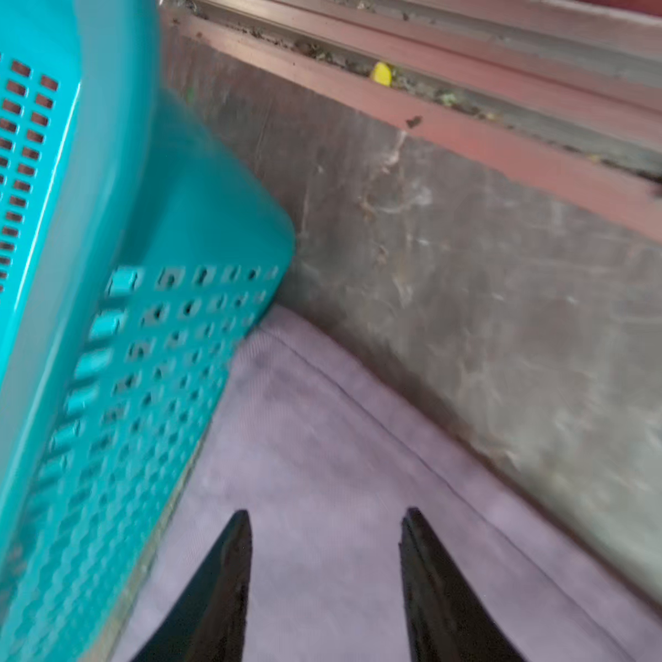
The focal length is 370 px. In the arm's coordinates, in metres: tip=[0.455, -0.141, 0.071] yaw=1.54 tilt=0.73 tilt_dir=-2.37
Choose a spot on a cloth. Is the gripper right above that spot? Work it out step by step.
Cloth: pixel (321, 453)
Where the gripper would land: (395, 466)
Offset right in the image: about -0.032 m
Offset up in the image: about -0.001 m
Image right, in the arm's axes = (cos(yaw), sin(yaw)) = (cos(1.54), sin(1.54)) = (0.031, 1.000)
Image up, in the arm's axes = (-sin(yaw), cos(yaw)) = (-1.000, 0.031)
Move = offset right * image right + offset up * image up = -0.032 * (0.031, 1.000) + (-0.001) * (-1.000, 0.031) = (0.000, -0.032) m
Goal = tip + move = (0.455, -0.141) + (0.000, -0.032) = (0.455, -0.173) m
Length of the move = sqrt(0.000^2 + (-0.032)^2) = 0.032 m
Lined up (within 0.02 m)? 0.032 >= 0.02, so no
